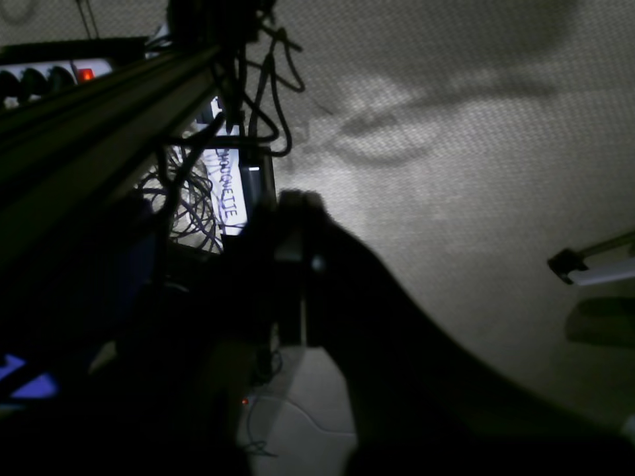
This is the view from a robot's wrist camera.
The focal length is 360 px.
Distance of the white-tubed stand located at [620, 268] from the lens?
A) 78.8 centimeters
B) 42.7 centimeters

A)

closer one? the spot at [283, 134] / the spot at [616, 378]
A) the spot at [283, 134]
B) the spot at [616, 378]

A)

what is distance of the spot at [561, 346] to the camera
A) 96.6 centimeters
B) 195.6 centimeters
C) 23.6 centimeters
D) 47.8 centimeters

A)

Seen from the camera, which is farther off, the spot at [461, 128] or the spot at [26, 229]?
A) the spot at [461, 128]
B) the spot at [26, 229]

A)

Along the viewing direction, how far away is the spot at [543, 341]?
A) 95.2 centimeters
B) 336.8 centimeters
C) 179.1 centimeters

A)

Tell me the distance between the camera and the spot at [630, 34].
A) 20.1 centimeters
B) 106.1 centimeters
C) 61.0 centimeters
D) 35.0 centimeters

C)

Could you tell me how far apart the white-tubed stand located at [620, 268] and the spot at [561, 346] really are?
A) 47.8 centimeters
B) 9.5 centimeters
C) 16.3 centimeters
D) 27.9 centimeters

D)

